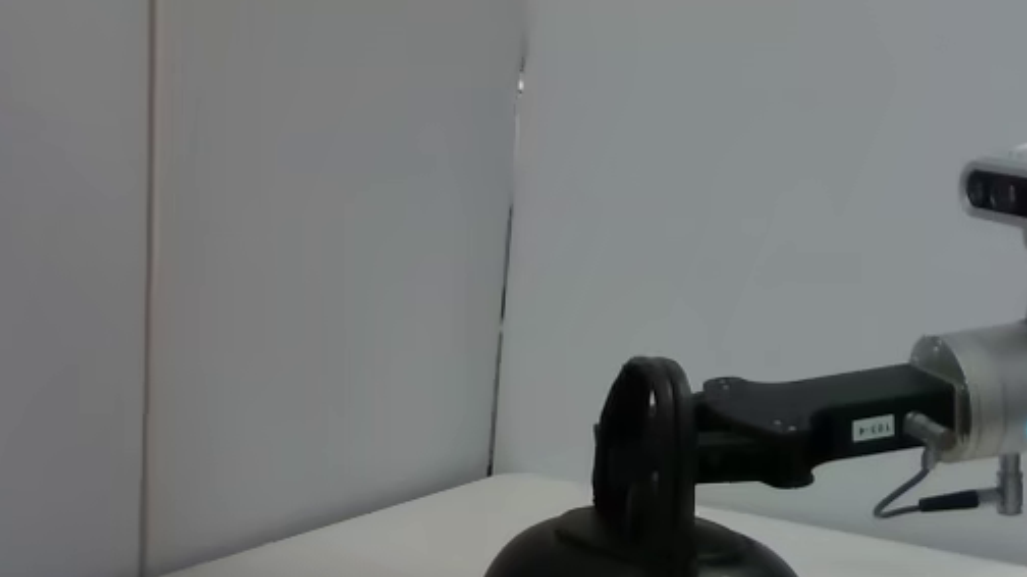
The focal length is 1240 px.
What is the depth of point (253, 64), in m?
0.684
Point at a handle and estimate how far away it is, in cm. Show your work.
Pixel: (644, 437)
Opposite edges: (642, 554), (648, 359)
Apparent size = √((648 - 642)² + (554 - 359)²) = 195 px
Physical size ≈ 7.3 cm
Depth = focal length · physical size / apparent size = 1240 · 7.3 / 195 = 46.4 cm
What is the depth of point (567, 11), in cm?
92.8
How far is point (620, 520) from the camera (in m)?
0.480
